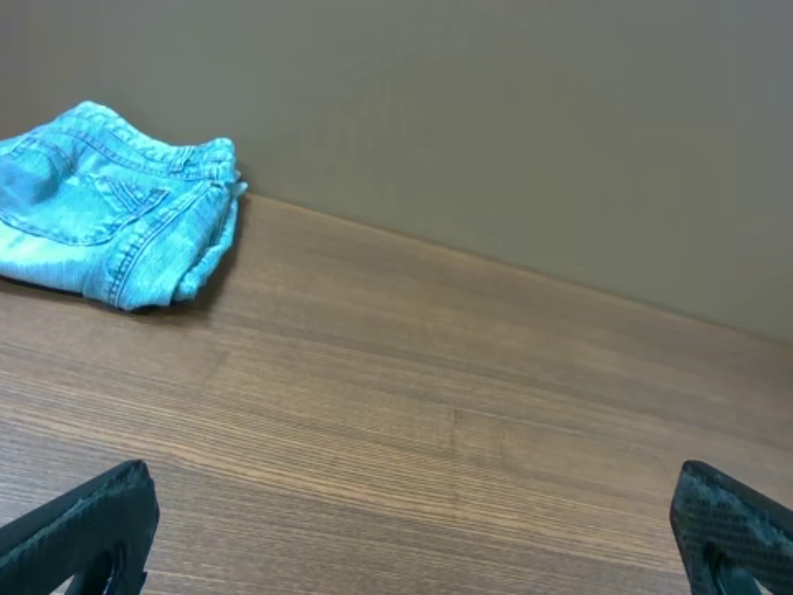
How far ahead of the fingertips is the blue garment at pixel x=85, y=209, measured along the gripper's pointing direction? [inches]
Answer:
13.4 in more.
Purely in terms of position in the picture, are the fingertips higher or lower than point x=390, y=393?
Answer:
The fingertips are lower in the picture.
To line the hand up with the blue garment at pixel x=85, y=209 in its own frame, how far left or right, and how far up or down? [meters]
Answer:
Move 0.267 m to the left and 0.050 m down.
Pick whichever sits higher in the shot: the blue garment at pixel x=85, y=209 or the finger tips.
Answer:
The blue garment at pixel x=85, y=209 is higher in the shot.
